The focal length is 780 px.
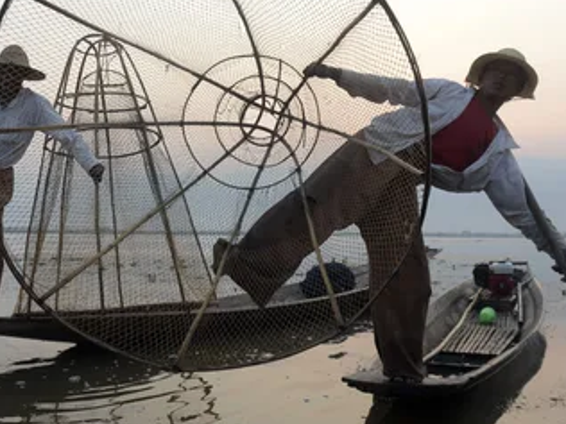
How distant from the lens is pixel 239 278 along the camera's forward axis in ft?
14.8

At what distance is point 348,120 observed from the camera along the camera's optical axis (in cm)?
448

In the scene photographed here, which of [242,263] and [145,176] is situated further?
[145,176]

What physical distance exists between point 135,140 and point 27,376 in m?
1.88

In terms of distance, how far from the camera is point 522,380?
5.94 m

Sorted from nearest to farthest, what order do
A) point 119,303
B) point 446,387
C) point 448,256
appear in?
point 446,387 → point 119,303 → point 448,256

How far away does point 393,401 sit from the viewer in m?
4.81

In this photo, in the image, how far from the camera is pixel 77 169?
6.14 meters

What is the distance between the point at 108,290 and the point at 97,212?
2.98ft

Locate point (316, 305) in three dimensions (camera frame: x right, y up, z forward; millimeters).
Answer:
(247, -719, 6165)

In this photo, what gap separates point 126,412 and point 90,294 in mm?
1715

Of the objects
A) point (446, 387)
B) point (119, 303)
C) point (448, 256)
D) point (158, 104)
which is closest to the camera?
point (446, 387)

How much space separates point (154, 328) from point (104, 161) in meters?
1.63

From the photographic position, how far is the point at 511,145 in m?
4.36

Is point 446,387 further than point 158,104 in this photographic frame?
No

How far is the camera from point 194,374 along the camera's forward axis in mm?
5492

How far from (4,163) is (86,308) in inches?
52.6

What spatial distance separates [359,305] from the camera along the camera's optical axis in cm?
662

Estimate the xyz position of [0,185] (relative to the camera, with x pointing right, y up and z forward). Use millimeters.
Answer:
(-1923, 180, 5147)

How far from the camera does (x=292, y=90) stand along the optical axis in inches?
193

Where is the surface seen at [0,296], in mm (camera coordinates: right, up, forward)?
(-3786, -1139, 10195)

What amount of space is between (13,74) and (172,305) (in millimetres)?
2328

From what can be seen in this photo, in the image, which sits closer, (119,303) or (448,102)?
(448,102)
